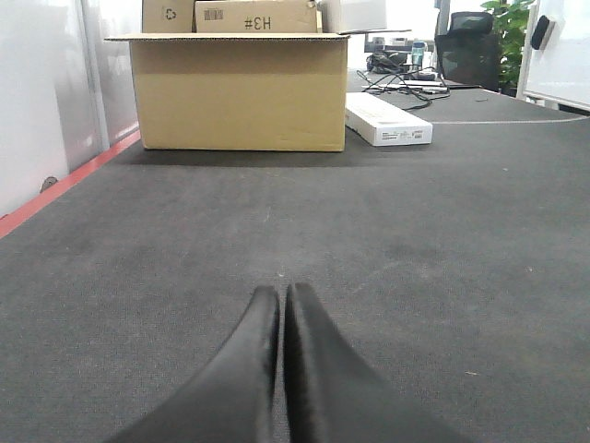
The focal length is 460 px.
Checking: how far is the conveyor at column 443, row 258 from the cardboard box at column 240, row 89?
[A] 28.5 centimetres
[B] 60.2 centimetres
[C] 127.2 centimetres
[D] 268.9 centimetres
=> [B] 60.2 centimetres
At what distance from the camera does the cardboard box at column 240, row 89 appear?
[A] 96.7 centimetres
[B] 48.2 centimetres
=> [A] 96.7 centimetres
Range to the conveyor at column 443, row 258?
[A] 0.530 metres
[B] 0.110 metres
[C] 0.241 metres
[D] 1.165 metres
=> [A] 0.530 metres
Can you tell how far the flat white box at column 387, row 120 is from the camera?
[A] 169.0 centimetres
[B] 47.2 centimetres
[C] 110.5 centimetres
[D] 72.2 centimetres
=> [C] 110.5 centimetres
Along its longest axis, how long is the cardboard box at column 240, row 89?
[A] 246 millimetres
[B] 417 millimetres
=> [B] 417 millimetres
